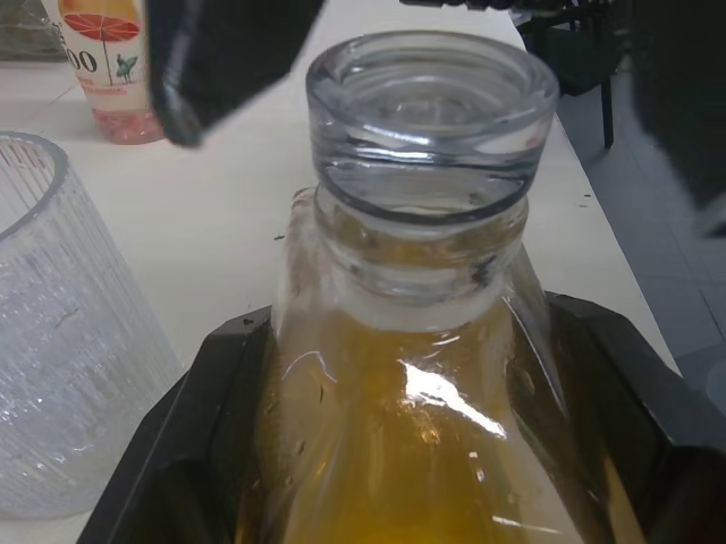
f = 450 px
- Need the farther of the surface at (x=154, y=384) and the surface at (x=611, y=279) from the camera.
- The surface at (x=611, y=279).
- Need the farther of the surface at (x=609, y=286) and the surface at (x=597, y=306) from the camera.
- The surface at (x=609, y=286).
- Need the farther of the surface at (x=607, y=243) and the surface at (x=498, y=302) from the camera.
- The surface at (x=607, y=243).
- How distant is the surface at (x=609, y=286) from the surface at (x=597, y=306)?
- 0.130 metres.
